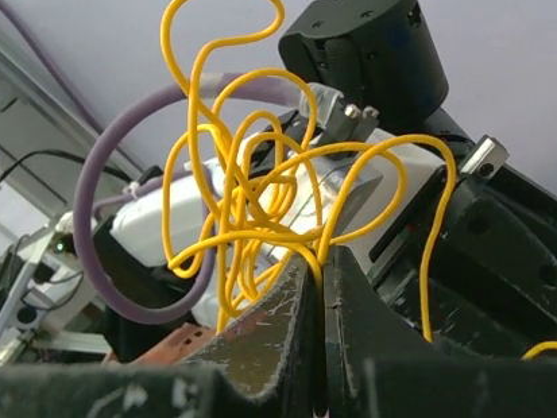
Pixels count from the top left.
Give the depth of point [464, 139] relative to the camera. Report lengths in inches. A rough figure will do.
11
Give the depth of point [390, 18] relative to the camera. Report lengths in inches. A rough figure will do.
10
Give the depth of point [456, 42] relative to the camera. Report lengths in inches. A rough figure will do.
26
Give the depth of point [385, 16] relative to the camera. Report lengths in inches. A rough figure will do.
10
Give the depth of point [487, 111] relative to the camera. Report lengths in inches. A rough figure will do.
27
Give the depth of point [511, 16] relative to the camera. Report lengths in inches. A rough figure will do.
25
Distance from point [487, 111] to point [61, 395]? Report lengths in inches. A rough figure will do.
28
